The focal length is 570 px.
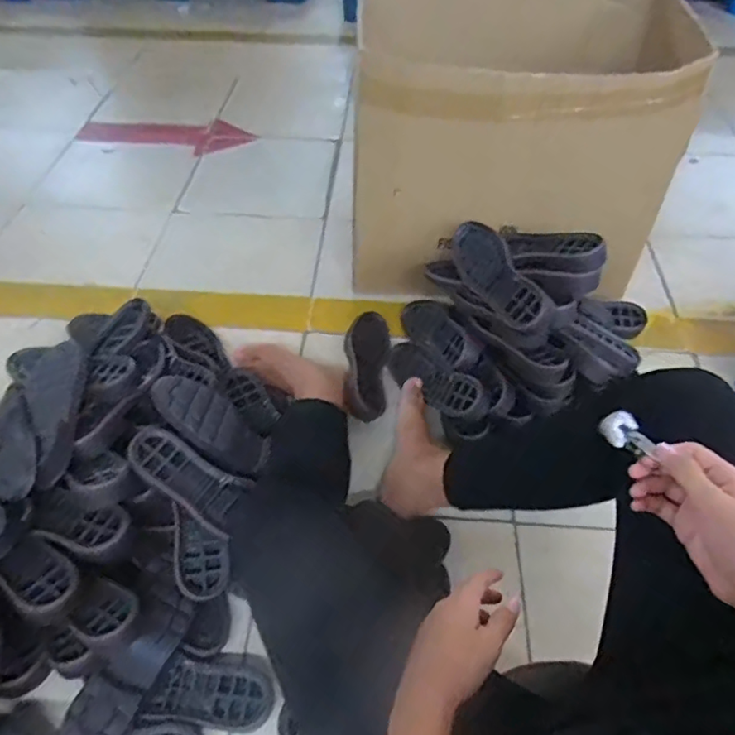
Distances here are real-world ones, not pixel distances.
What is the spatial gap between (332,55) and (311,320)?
1391mm

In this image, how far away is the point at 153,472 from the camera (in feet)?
2.631

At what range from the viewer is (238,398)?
99.1cm

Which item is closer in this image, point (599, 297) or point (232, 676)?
point (232, 676)

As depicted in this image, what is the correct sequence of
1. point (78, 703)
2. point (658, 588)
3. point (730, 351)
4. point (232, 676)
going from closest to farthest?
point (658, 588)
point (78, 703)
point (232, 676)
point (730, 351)

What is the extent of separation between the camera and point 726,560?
42.6 centimetres

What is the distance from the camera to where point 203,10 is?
7.960ft

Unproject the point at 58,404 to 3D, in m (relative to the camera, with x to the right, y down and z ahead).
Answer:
(-0.438, 0.052, 0.806)

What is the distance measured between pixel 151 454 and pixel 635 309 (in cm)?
99.2

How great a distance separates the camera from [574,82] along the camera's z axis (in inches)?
33.74

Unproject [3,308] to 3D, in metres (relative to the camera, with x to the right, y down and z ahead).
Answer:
(-0.785, -0.128, 1.228)

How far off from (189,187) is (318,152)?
0.415 m

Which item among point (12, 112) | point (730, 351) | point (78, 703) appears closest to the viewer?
point (78, 703)

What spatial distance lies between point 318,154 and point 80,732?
149.0 centimetres

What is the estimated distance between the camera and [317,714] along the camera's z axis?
72.3 cm

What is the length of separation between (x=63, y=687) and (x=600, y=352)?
0.988 metres

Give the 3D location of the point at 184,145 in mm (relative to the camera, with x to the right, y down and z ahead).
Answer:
(-551, -671, 1718)

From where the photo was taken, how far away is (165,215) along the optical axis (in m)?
1.560

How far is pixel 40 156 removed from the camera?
5.713 ft

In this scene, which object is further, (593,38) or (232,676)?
(593,38)

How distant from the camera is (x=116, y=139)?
5.612 ft

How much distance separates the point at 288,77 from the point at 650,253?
1.531 metres
